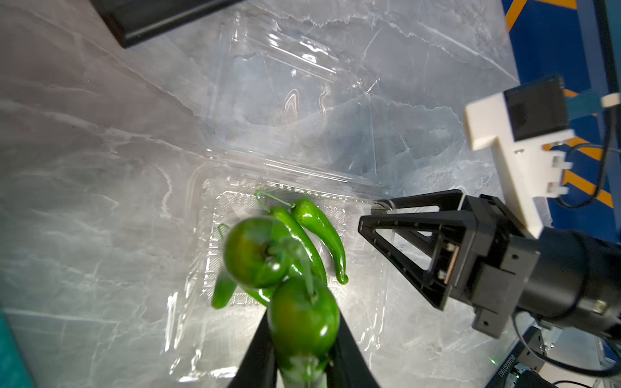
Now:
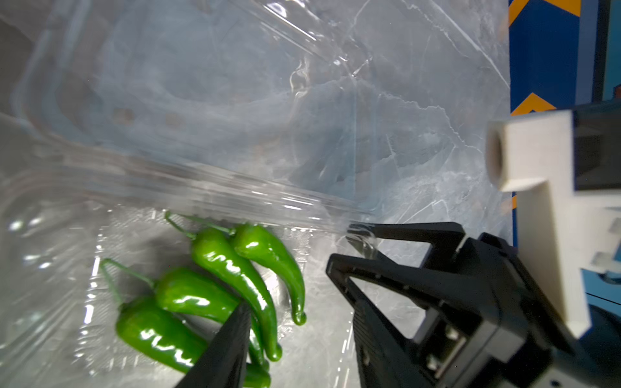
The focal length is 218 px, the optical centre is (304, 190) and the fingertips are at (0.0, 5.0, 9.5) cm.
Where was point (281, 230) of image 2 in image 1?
[324, 209]
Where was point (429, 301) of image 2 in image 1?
[433, 228]
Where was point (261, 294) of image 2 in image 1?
[314, 253]
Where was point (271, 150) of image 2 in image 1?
[312, 152]
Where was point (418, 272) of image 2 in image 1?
[423, 214]
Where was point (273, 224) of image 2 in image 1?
[318, 204]
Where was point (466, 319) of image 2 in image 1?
[456, 234]
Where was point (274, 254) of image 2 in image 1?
[321, 221]
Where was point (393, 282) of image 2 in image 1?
[407, 223]
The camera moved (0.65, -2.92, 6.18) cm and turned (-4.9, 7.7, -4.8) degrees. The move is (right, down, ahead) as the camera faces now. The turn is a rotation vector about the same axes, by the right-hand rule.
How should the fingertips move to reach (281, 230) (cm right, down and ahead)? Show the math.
Match in image 1: (324, 209)
Lens distortion: small
Corrected for the turn = (324, 209) rotated by (4.9, -7.7, 4.8) degrees = (294, 191)
Shift in y = 191 − 230 = -39 px
Pixels from centre = 191 − 190 = 1 px
Depth = (focal length × move down − pixels from centre × move ahead) ÷ shift = (218 × (-2.92) − 1 × 6.18) ÷ (-39) = (-636.56 − 6.18) ÷ (-39) = -642.74 ÷ (-39) = 16.5 cm
Right of the camera ≈ -1.7 cm
Down from the camera ≈ 2.8 cm
Offset = (right, down, depth) − fingertips = (-1.7, 2.8, 16.5) − (0.0, 5.0, 9.5) = (-1.7, -2.2, 7.0) cm
Would closing now pinch that exact spot? no
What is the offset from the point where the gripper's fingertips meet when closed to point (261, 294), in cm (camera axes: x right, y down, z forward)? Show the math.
Match in image 1: (314, 253)
Lens distortion: small
Corrected for the turn = (314, 253) rotated by (4.9, -7.7, 4.8) degrees = (280, 233)
Shift in y = 233 − 294 = -61 px
Pixels from centre = 233 − 190 = 43 px
Depth = (focal length × move down − pixels from centre × move ahead) ÷ shift = (218 × (-2.92) − 43 × 6.18) ÷ (-61) = (-636.56 − 265.74) ÷ (-61) = -902.3 ÷ (-61) = 14.8 cm
Right of the camera ≈ -2.9 cm
Down from the camera ≈ 6.6 cm
Offset = (right, down, depth) − fingertips = (-2.9, 6.6, 14.8) − (0.0, 5.0, 9.5) = (-2.9, 1.6, 5.3) cm
Would closing now pinch that exact spot? no
